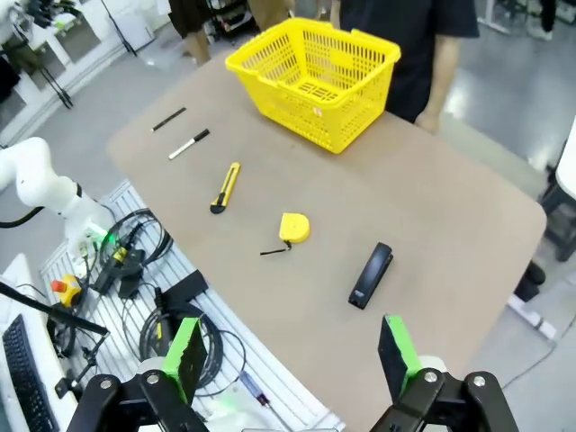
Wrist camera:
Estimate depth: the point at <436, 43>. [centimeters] 71.8 cm
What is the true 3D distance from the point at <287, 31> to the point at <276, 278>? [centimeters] 64.2 cm
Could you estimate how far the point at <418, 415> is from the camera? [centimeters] 7.6 cm
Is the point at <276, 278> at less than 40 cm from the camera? No
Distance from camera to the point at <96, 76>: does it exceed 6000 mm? No
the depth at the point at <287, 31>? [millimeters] 774 mm
